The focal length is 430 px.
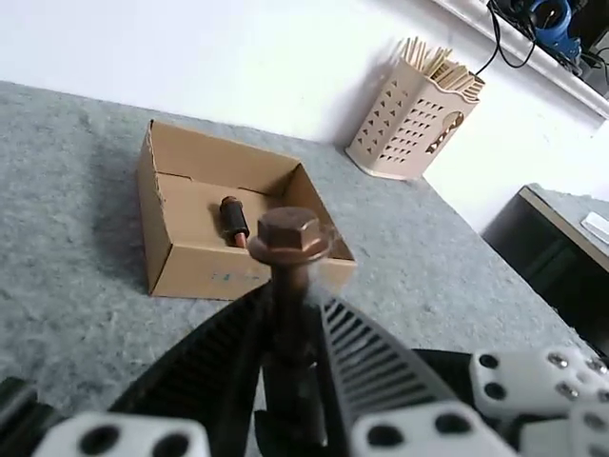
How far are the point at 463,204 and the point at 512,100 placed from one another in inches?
11.18

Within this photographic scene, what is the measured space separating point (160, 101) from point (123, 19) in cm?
9.5

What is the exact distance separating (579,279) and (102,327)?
1.306 m

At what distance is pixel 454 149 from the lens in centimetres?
86.3

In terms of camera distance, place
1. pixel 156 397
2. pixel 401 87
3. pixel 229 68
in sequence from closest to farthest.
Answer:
pixel 156 397, pixel 229 68, pixel 401 87

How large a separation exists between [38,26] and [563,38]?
3.024 feet

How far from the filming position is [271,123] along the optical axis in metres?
0.590

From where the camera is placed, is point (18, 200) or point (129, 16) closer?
point (18, 200)

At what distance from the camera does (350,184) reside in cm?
59.9

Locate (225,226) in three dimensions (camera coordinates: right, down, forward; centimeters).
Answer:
(-7.0, -0.1, 37.9)

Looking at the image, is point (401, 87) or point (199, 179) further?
point (401, 87)

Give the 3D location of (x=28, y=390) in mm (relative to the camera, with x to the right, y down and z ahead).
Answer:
(-132, 78, 205)

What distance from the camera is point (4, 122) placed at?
1.162ft

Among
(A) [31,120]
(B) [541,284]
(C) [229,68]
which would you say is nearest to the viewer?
(A) [31,120]

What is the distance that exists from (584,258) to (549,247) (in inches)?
3.71

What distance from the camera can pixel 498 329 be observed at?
18.87 inches

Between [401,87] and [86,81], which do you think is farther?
[401,87]

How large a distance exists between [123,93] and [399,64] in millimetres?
380

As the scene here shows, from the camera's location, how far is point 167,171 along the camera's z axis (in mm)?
388

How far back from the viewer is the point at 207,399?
8.5 centimetres

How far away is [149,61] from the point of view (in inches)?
17.70

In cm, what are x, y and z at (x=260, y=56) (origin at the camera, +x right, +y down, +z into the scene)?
(-5.3, -20.3, 51.2)

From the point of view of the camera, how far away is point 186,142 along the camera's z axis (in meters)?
0.382
